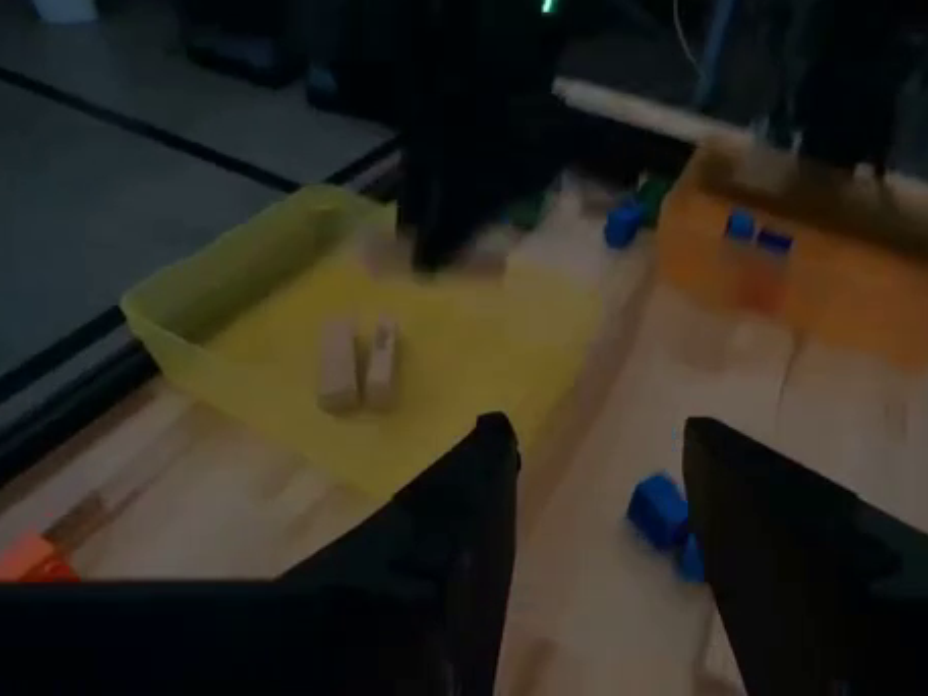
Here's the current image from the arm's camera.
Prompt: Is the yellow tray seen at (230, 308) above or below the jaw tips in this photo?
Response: Above.

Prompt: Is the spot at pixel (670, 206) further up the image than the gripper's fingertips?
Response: Yes.

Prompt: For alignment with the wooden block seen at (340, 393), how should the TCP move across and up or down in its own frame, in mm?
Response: Left by 143 mm, then down by 124 mm.

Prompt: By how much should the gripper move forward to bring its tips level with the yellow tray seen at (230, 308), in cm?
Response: 36.2 cm.

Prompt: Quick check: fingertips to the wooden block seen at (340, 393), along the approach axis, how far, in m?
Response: 0.287 m.

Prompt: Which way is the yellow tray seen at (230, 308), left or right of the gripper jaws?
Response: Left.

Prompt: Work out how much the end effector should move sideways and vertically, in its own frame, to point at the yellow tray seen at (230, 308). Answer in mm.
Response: Left by 243 mm, then down by 90 mm.

